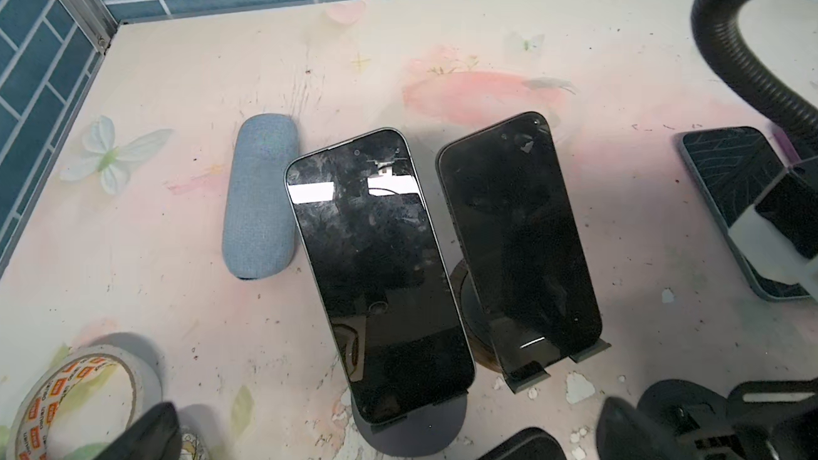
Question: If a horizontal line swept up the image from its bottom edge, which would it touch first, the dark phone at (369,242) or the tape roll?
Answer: the tape roll

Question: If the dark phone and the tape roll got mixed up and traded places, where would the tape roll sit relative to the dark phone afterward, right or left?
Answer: right

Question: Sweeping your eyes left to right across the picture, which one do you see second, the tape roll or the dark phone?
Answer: the dark phone

